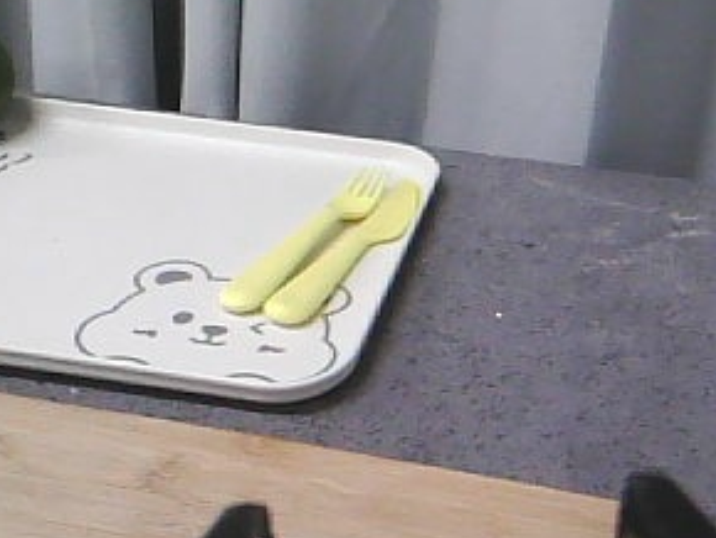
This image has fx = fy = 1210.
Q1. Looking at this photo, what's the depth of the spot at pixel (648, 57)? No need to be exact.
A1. 73 centimetres

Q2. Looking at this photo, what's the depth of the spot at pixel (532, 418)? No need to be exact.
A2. 50 centimetres

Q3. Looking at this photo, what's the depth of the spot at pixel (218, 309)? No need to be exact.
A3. 57 centimetres

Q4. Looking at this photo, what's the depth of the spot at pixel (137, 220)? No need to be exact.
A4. 64 centimetres

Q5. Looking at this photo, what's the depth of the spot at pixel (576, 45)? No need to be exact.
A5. 72 centimetres

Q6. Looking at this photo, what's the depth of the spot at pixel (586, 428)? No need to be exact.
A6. 50 centimetres

